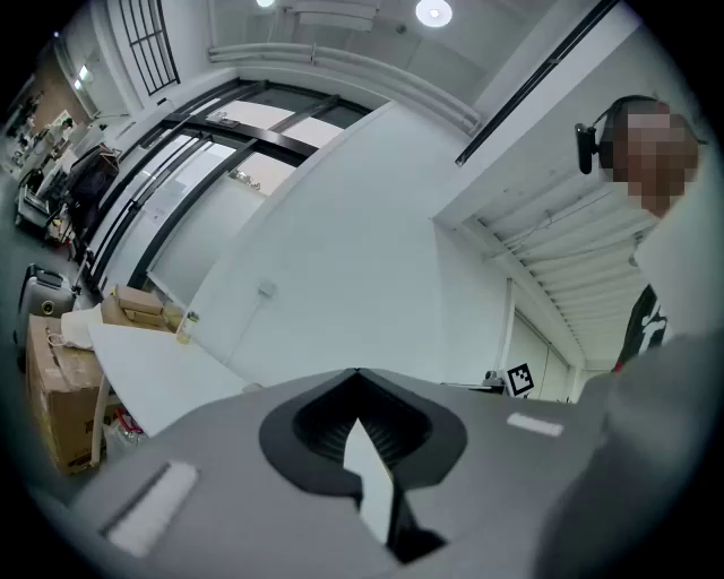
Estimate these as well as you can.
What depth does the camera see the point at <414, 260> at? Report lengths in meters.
About 1.22 meters
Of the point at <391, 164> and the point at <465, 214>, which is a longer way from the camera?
The point at <391, 164>
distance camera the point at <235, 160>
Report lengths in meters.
About 1.28 meters
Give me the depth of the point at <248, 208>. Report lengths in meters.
About 1.29 meters
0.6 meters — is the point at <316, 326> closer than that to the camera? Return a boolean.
False
